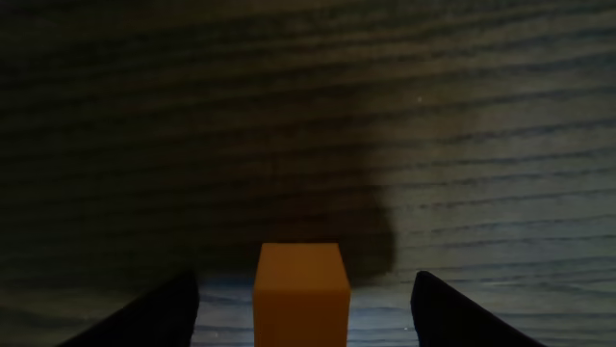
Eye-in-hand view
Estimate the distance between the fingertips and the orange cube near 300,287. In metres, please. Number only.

0.014

